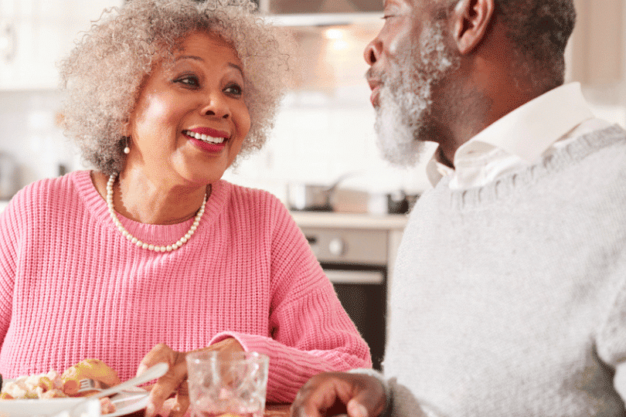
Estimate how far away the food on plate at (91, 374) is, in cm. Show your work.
Opposite edges: (62, 383), (116, 371)
Physical span ≈ 6.6 cm
Span in the image = √((116 − 62)² + (383 − 371)²) = 55 px
Focal length ≈ 770 px
Distance from the camera = focal length × physical span / span in the image = 770 × 6.6 / 55 = 92.4 cm
